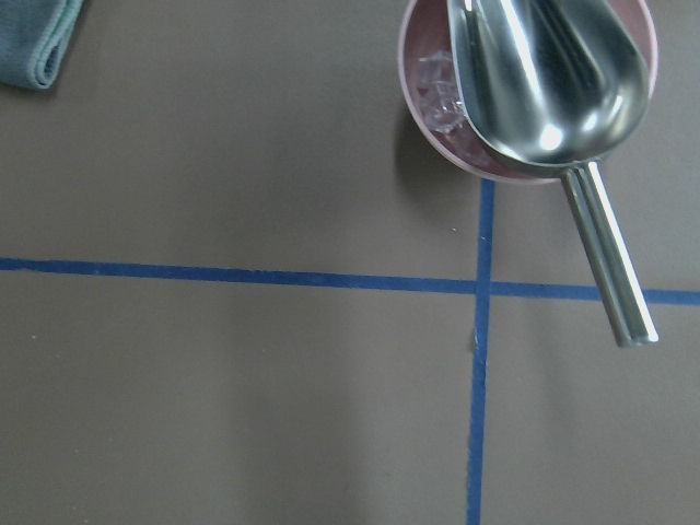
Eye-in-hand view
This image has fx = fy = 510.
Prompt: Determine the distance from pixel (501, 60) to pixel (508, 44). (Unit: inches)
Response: Best guess: 0.4 inches.

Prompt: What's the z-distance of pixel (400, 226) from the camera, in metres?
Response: Maybe 0.365 metres.

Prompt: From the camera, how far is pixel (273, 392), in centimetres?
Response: That's 37.0 centimetres.

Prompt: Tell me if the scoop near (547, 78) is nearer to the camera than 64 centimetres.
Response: yes

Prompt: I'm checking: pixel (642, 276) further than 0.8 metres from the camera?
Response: no

